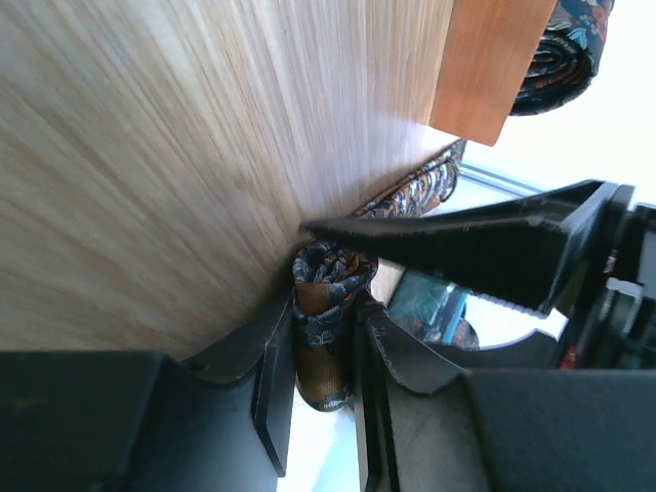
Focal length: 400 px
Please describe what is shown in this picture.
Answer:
The picture shows a robotic gripper beside a wood-grained surface, with patterned fabric between its jaws and a rolled piece of similar fabric at the upper right.
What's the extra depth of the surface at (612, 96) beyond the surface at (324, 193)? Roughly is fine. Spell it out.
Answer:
four hundred eleven millimetres
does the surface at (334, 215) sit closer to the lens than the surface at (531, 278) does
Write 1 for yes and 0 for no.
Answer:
0
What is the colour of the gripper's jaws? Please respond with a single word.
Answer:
Black
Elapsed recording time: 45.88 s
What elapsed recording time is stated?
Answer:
The stated elapsed recording time is 45.88 s.
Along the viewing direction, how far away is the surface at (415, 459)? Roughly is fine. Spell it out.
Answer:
fifty-three millimetres
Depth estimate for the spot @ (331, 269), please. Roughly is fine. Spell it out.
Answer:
one hundred thirty-six millimetres
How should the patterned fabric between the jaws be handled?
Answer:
Grip gently, without pulling sharply.
